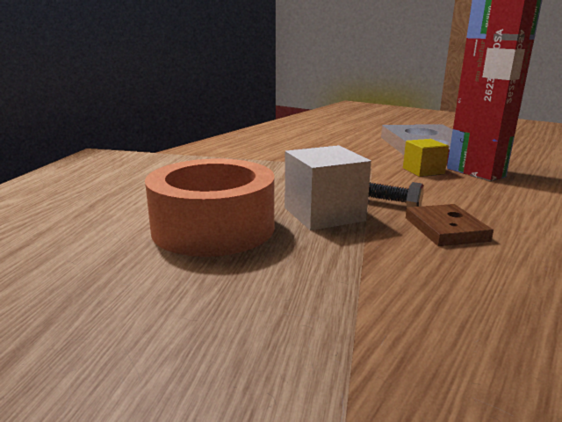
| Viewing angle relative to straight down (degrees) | 68 |
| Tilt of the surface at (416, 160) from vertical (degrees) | 1 |
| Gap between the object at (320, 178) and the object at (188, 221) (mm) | 23 |
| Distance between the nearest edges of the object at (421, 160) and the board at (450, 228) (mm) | 114 |
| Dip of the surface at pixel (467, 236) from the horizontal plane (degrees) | 89 |
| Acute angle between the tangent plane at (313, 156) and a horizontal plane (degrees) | 0 |
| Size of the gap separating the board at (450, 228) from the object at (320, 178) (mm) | 39 |
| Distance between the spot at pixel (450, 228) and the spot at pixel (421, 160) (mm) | 172 |
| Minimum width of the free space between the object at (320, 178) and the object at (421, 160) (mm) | 134 |
